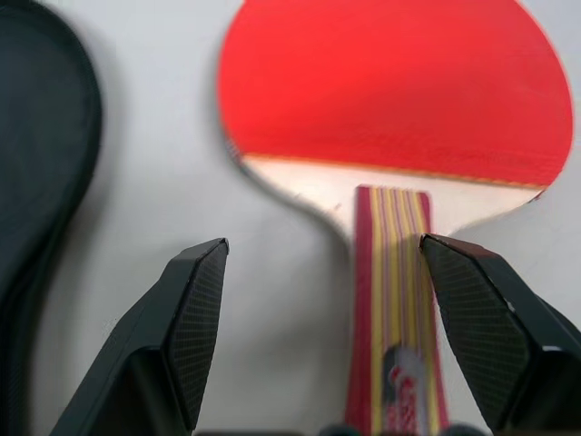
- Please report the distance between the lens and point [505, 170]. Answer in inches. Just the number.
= 5
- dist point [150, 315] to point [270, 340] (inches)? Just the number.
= 2
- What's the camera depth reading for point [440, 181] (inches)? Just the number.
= 5
